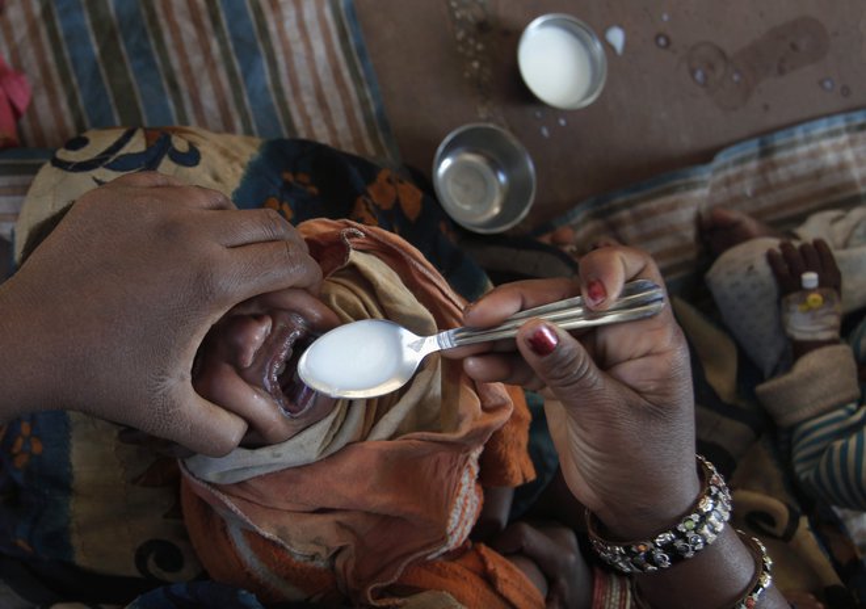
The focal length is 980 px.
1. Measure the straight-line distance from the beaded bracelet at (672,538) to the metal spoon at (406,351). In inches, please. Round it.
5in
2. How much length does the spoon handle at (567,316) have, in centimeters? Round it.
8cm
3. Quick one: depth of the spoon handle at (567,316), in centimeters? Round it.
35cm
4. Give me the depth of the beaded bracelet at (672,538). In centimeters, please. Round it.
39cm
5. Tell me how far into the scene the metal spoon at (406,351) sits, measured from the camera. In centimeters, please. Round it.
39cm
